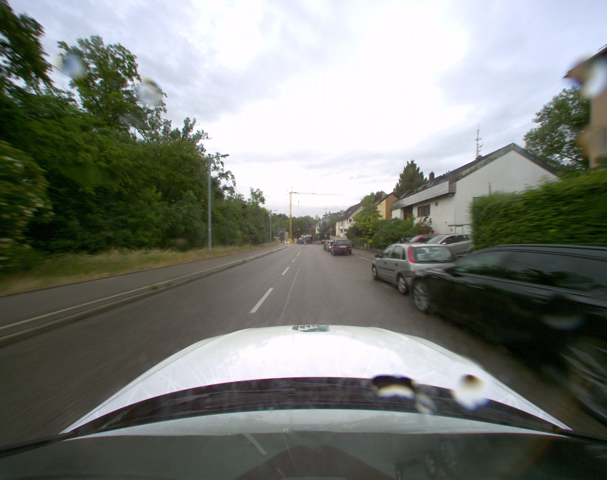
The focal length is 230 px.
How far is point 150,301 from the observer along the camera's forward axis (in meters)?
6.05

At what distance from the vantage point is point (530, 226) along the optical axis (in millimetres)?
7327

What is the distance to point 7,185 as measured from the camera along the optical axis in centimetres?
669

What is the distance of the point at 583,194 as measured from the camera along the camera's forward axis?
6.00m

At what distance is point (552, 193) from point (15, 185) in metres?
16.9

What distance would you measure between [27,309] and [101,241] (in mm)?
10628

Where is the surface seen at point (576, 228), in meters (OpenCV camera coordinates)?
(7.22, -0.28, 6.10)

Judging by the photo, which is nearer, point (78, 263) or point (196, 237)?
point (78, 263)

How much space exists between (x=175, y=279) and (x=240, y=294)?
3696 mm

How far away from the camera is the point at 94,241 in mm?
12470

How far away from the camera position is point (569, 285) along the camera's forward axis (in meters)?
2.24

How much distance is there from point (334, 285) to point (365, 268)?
5.00m

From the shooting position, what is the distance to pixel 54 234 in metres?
14.6

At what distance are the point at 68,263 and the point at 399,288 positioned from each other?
13.9 meters

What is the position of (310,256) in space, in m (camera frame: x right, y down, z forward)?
(0.26, 1.68, 22.08)

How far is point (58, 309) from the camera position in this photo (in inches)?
193

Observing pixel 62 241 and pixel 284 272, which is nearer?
pixel 284 272

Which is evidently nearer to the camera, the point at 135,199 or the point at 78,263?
the point at 78,263

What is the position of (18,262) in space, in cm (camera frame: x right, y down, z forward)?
(-957, 78, 752)

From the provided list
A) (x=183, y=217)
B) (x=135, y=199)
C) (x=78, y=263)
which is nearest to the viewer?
(x=78, y=263)

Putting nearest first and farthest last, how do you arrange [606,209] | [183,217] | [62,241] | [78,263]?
[606,209] → [78,263] → [62,241] → [183,217]

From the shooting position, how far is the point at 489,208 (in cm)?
897

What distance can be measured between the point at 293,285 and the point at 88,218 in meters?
13.4
